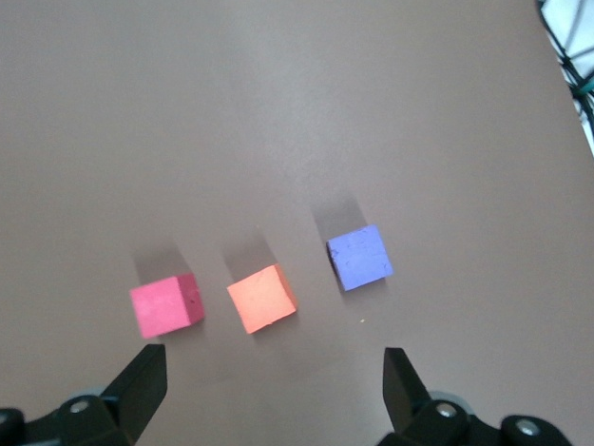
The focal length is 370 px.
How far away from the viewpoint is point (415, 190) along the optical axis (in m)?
0.481

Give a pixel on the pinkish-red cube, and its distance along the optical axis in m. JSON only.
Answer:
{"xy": [167, 305], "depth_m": 0.430}

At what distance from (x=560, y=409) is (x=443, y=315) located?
0.611 ft

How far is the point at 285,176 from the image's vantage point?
0.490 metres

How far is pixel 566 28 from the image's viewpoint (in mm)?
484

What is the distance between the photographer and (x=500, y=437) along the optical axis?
0.316 ft

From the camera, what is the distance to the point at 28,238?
19.75 inches

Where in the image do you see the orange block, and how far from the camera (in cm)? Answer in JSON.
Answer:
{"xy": [261, 297], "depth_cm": 42.6}

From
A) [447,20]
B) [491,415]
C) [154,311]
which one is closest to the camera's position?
[154,311]

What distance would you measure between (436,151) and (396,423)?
0.418 m

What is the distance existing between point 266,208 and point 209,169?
0.093 metres

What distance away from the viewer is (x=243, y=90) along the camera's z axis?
1.635ft

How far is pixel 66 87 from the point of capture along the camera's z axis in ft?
1.673

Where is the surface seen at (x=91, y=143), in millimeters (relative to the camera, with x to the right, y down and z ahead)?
(-282, -109, 504)

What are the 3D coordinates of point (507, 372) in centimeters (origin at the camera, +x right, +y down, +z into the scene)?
(26.9, 19.1, 46.3)

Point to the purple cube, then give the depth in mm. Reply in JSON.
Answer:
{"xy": [359, 257], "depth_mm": 425}

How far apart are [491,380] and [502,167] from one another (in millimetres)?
275

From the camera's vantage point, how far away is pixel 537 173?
18.71 inches

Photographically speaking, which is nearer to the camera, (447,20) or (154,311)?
(154,311)
